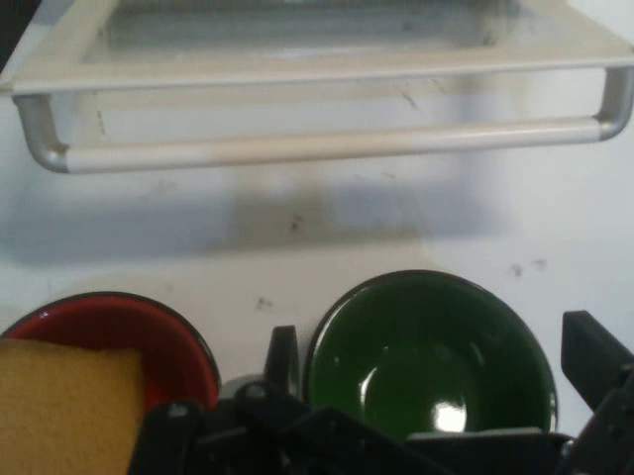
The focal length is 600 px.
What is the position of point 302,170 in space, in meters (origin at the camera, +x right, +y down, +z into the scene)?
(-0.013, -0.056, 0.504)

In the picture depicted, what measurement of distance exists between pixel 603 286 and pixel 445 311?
136 millimetres

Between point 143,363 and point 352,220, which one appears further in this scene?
point 352,220

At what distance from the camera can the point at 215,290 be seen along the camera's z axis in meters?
0.45

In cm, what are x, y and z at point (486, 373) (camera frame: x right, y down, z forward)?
(11.6, 9.5, 41.5)

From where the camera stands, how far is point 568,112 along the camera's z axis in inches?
21.27

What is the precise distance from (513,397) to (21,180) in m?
0.41

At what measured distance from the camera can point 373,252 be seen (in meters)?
0.47

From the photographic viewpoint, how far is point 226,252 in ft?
1.53

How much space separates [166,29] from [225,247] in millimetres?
242

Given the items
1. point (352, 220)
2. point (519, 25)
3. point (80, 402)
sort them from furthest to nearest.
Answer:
point (519, 25)
point (352, 220)
point (80, 402)

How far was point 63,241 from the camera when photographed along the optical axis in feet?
1.54

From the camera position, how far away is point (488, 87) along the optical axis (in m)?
0.55

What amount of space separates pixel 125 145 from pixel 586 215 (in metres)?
0.36

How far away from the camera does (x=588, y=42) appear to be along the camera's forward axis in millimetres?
395

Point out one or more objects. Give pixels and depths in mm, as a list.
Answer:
- handle bar [318, 147]: 367 mm
- red bowl [148, 332]: 390 mm
- green bowl [431, 350]: 427 mm

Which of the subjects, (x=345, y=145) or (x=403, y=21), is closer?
(x=345, y=145)

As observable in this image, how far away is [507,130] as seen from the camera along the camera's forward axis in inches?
14.65
